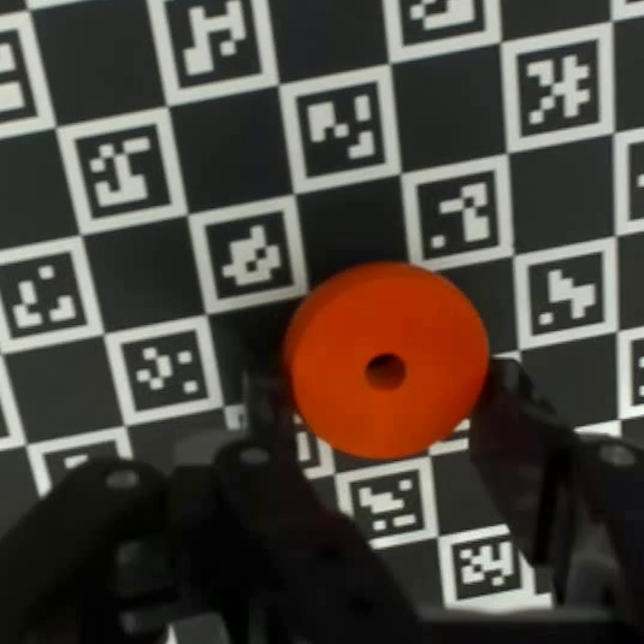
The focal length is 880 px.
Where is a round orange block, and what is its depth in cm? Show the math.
Location: (389, 335)
Edge pixels: (357, 268), (418, 452)
Apparent span = √((418 - 357)² + (452 - 268)²) = 194 px
True span ≈ 3.7 cm
Depth = focal length · true span / apparent span = 880 · 3.7 / 194 = 16.8 cm
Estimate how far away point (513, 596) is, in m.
0.196
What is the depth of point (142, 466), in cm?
12.1
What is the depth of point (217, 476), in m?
0.123
